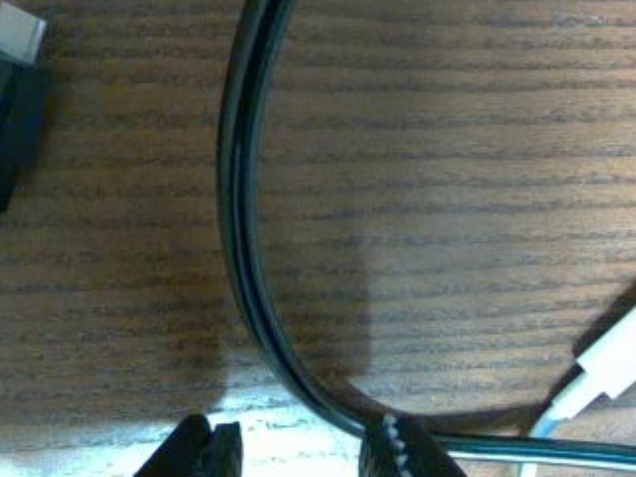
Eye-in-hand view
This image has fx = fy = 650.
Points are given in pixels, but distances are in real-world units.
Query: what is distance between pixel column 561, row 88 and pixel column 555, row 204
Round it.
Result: 0.02 metres
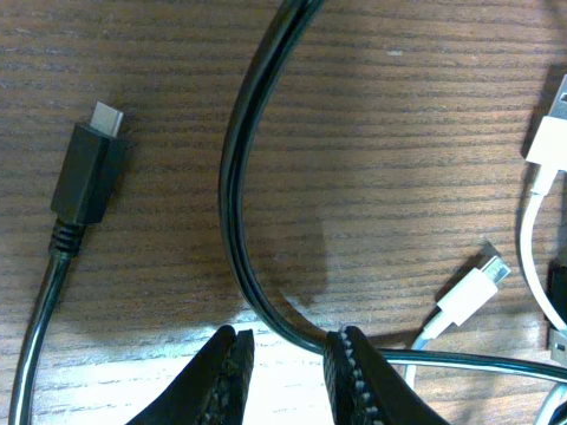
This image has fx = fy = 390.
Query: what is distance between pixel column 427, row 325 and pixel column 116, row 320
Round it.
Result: 0.09 metres
